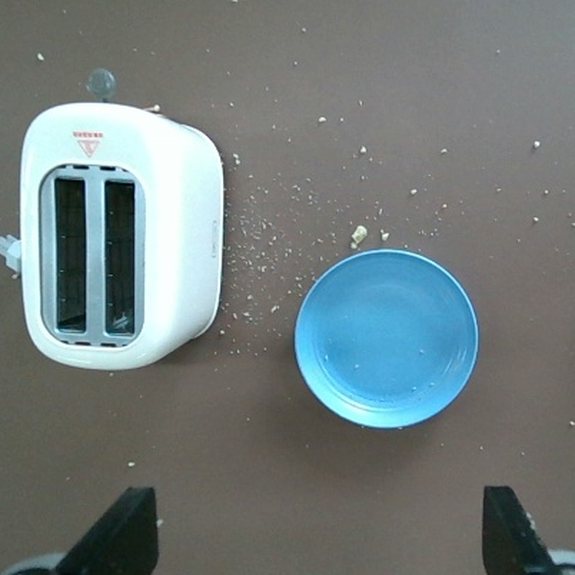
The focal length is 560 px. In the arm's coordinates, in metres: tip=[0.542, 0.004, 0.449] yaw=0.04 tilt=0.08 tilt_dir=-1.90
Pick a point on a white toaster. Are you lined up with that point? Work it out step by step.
White toaster: at (122, 255)
Spot straight below the gripper: (359, 279)
Error right in the image: about -0.197 m
Error up in the image: about 0.043 m
Image right, in the arm's axes = (cos(yaw), sin(yaw)) = (cos(0.04), sin(0.04)) = (0.999, 0.040)
Image up, in the arm's axes = (-sin(yaw), cos(yaw)) = (-0.040, 0.999)
Move = error right * image right + error up * image up = -0.197 * (0.999, 0.040) + 0.043 * (-0.040, 0.999) = (-0.199, 0.035) m
New position = tip + move = (0.542, 0.004) + (-0.199, 0.035) = (0.343, 0.039) m
Distance to move = sqrt((-0.199)^2 + 0.035^2) = 0.202 m
Lined up (within 0.02 m)? 0.202 >= 0.02, so no
